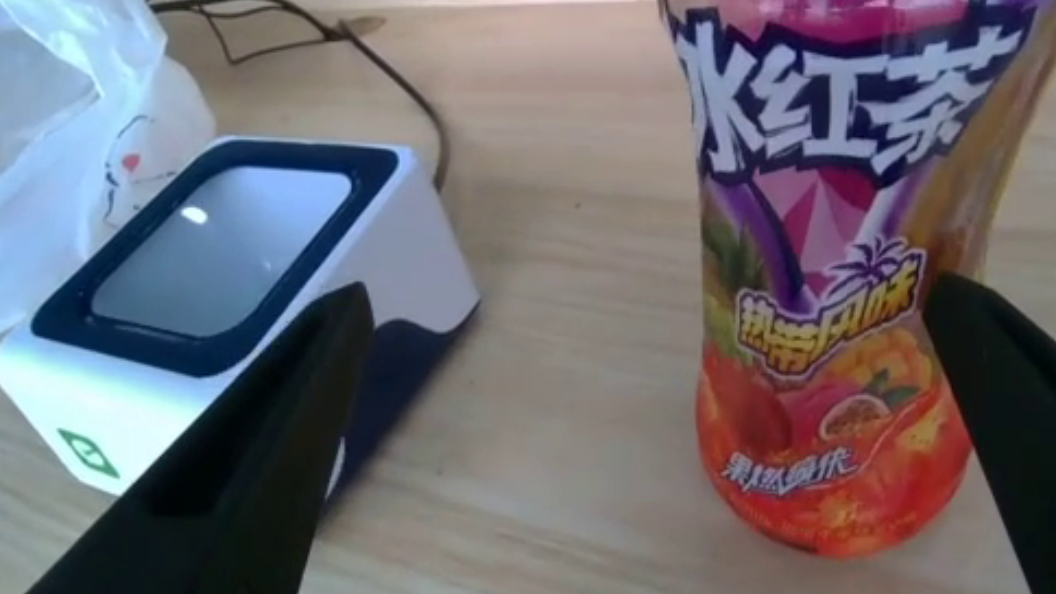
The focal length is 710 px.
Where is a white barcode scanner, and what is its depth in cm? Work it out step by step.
Position in the image: (289, 219)
Opposite edges: (97, 485), (424, 174)
Apparent span = √((424 − 97)² + (485 − 174)²) = 451 px
True span ≈ 13.3 cm
Distance = focal length × true span / apparent span = 710 × 13.3 / 451 = 20.9 cm
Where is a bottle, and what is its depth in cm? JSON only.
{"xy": [871, 49], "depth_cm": 8.3}
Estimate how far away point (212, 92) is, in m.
0.48
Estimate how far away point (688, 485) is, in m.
0.19
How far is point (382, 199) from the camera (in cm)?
20.2
